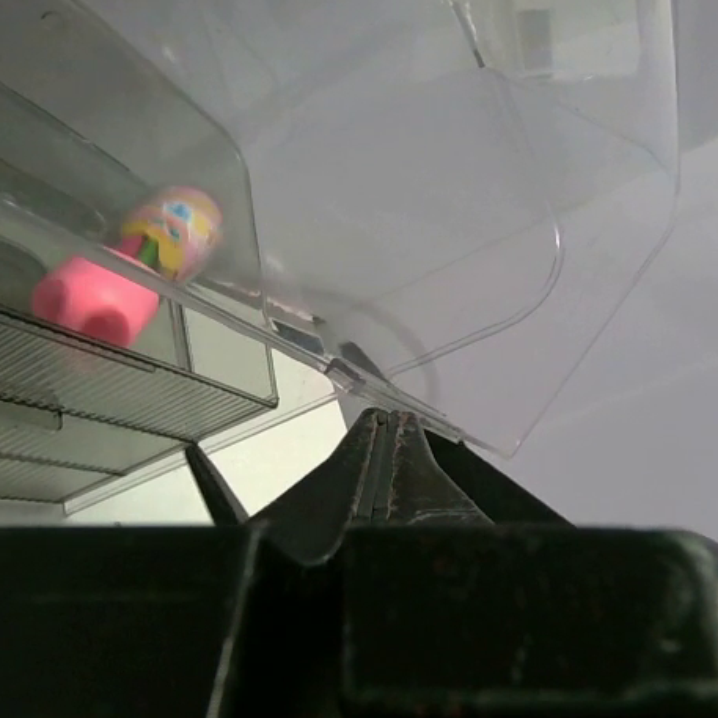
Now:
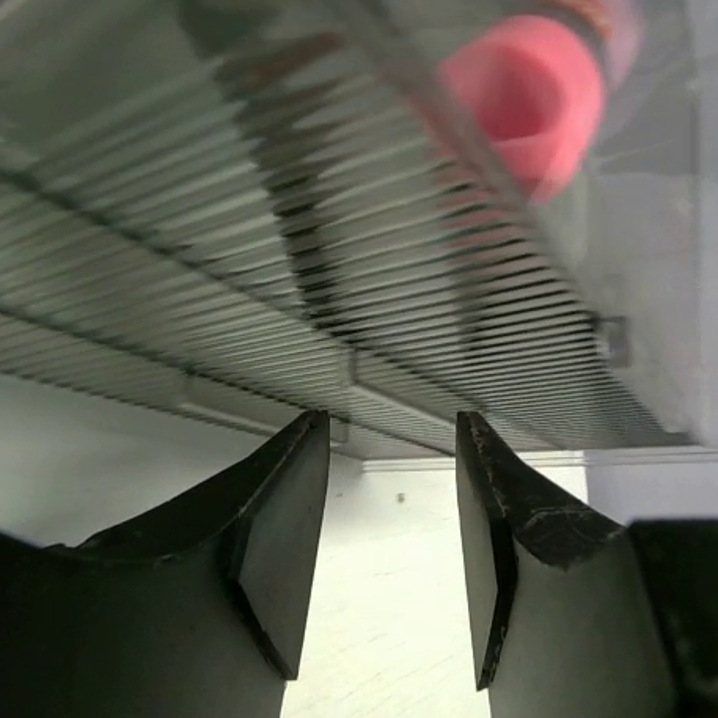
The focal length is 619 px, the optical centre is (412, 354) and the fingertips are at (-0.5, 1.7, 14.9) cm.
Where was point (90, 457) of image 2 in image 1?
out of view
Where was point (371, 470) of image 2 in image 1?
[73, 511]
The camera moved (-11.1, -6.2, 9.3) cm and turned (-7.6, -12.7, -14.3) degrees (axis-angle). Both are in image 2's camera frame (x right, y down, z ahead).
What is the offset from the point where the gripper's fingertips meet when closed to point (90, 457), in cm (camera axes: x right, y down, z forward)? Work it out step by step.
Same point in image 1: out of view, so can't triangulate
Depth: about 19.0 cm
Right of the camera = (x - centre x) * depth / focal length = (90 - 412) * 19.0 / 619 = -9.9 cm
Down from the camera = (y - centre y) * depth / focal length = (457 - 354) * 19.0 / 619 = 3.2 cm
From the fingertips = (right, down, depth) - fingertips = (-9.9, 3.2, 19.0) - (-0.5, 1.7, 14.9) = (-9.4, 1.5, 4.1) cm
Between the fingers? no
